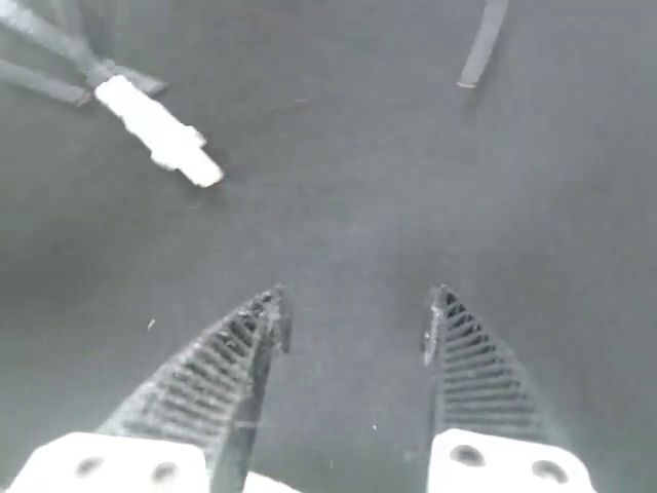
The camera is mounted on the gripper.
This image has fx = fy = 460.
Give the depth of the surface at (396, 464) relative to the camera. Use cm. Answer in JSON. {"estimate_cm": 20.9}
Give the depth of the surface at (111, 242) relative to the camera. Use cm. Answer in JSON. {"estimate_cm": 18.8}
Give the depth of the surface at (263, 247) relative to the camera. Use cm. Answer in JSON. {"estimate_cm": 19.4}
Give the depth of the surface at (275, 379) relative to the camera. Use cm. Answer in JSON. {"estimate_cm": 19.9}
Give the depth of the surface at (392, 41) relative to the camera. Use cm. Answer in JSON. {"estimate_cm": 19.3}
